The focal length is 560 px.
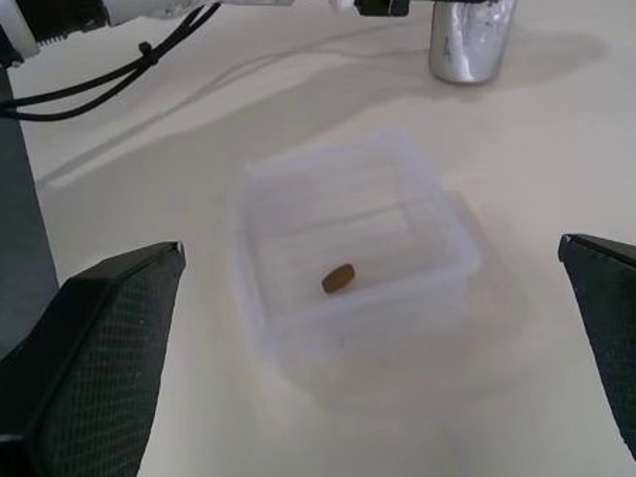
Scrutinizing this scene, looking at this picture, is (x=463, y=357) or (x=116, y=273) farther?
(x=463, y=357)

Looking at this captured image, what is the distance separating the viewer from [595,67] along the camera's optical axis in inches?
15.36

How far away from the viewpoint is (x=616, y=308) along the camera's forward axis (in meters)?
0.085

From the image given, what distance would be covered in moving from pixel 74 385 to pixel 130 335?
16 millimetres

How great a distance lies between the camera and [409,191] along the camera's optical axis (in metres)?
0.323

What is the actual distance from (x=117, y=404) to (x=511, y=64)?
1.320 feet

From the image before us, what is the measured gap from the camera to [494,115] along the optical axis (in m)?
0.366

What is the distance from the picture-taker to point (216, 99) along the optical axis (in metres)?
0.413

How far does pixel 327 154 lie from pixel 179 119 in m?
0.121

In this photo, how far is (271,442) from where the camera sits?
0.771 ft

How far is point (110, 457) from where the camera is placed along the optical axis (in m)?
0.071

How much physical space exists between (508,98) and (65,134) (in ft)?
1.045

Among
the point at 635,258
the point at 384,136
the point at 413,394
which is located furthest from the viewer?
the point at 384,136

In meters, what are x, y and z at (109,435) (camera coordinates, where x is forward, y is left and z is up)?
(0.070, 0.026, -0.024)

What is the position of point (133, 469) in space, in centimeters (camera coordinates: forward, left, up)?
(7.9, 2.6, -3.2)

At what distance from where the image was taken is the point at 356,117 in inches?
14.98

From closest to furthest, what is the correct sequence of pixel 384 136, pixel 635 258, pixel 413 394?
pixel 635 258 < pixel 413 394 < pixel 384 136

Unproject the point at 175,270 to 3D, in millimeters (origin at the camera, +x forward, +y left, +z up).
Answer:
(102, 26, -6)

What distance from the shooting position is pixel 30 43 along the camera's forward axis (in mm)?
284

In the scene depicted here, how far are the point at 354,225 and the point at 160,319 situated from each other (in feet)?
0.729

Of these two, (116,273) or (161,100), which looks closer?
(116,273)

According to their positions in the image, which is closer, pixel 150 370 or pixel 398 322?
pixel 150 370
